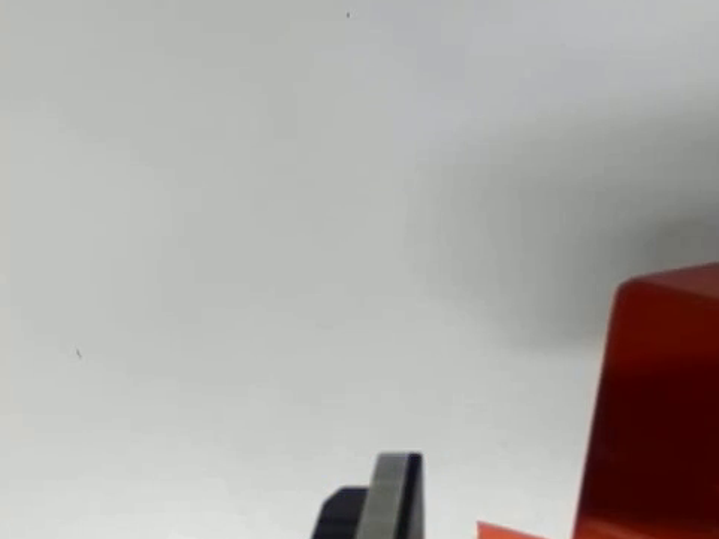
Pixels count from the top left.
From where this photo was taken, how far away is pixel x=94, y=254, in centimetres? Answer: Its depth is about 28.9 cm.
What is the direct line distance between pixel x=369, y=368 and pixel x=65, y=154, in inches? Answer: Roughly 4.4 in.
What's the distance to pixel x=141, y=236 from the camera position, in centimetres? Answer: It's 27.8 cm away.
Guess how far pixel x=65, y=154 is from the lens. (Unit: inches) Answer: I'd say 11.6 in.
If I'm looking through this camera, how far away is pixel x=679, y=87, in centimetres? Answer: The camera is 18.7 cm from pixel x=679, y=87.
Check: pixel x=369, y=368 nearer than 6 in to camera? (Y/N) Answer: N.
